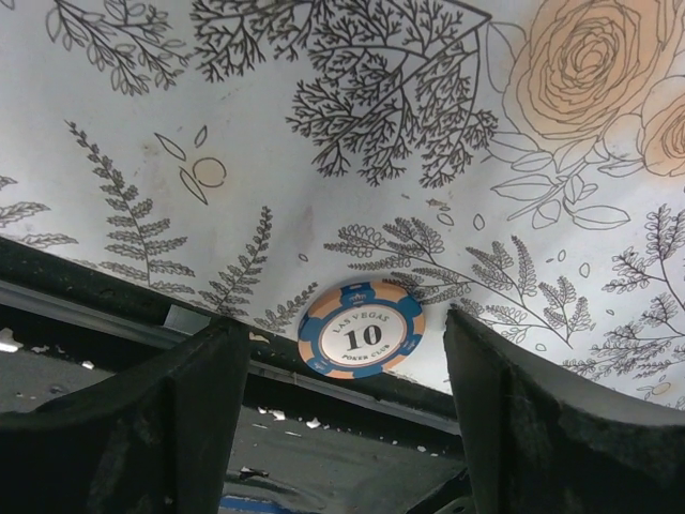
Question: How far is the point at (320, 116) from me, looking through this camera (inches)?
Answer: 4.0 in

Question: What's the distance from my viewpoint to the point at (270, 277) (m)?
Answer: 0.126 m

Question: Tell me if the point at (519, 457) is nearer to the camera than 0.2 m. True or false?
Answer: true

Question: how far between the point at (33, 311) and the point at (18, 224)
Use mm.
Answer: 35 mm

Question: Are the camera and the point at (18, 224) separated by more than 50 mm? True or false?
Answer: true

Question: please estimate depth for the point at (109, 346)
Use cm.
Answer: 13.6 cm

